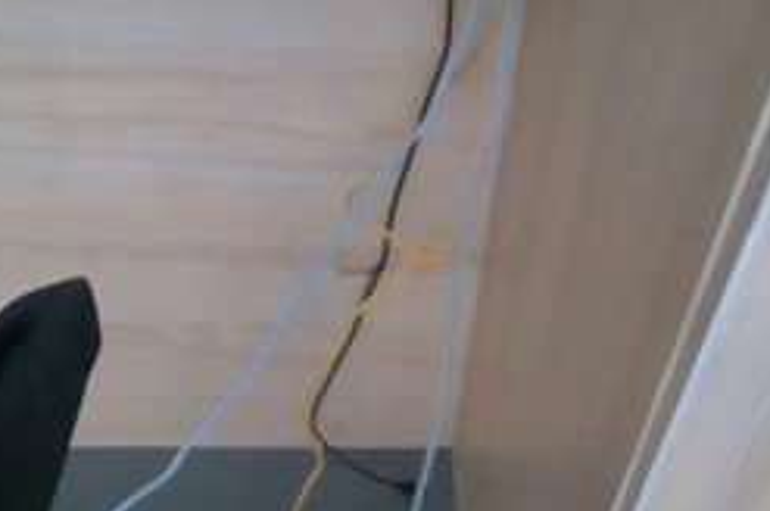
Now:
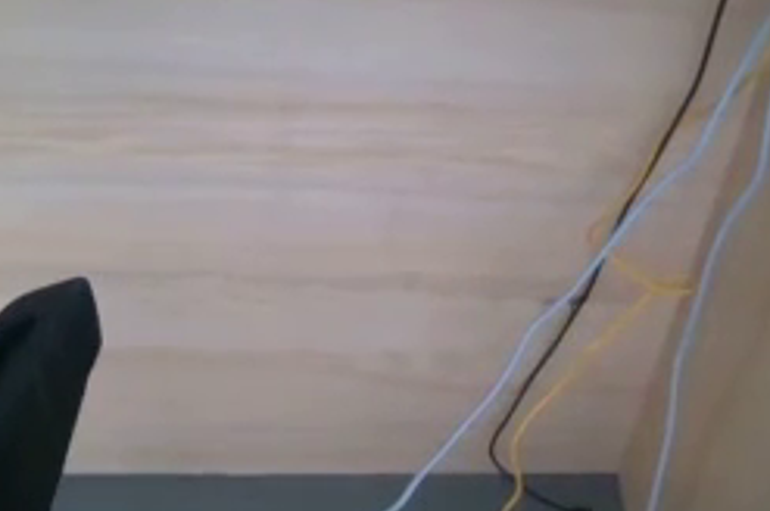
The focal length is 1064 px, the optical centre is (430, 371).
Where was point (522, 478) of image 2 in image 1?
[351, 453]
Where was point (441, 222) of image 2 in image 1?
[222, 190]
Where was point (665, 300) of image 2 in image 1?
[465, 272]
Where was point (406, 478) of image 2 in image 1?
[234, 451]
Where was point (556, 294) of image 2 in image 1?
[352, 263]
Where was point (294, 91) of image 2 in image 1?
[49, 56]
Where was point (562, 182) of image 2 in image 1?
[336, 149]
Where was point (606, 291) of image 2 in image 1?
[402, 261]
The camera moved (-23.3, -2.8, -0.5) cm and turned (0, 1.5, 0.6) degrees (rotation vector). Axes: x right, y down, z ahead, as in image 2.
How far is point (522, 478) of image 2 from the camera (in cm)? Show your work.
Same point in image 1: (351, 453)
Lens distortion: small
Without the rotation = (351, 453) rotated by (0, -1.5, -0.6) degrees = (324, 454)
Shift in x = 324 - 522 = -198 px
Pixels from centre = 324 - 430 = -106 px
Depth = (focal length · move right - pixels from centre · move ahead) / shift = (1064 · (-23.3) - (-106) · (-0.5)) / (-198) = (-24791.2 - 53) / (-198) = -24844.2 / (-198) = 125.5 cm
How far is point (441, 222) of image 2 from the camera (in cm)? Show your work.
Same point in image 1: (222, 190)
Lens distortion: small
Without the rotation = (222, 190) rotated by (0, -1.5, -0.6) degrees = (191, 191)
Shift in x = 191 - 441 = -250 px
Pixels from centre = 191 - 430 = -239 px
Depth = (focal length · move right - pixels from centre · move ahead) / shift = (1064 · (-23.3) - (-239) · (-0.5)) / (-250) = (-24791.2 - 119.5) / (-250) = -24910.7 / (-250) = 99.6 cm
